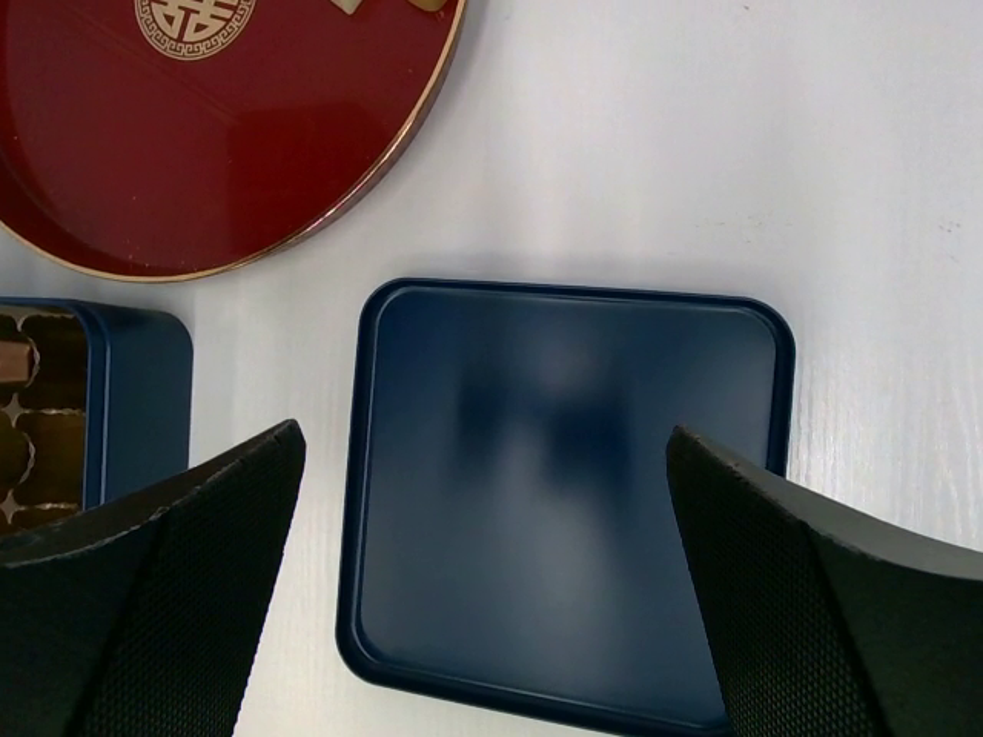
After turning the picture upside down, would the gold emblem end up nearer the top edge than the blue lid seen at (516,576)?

No.

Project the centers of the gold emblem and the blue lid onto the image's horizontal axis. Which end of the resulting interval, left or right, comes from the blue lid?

Right.

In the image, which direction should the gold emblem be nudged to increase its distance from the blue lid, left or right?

Left.

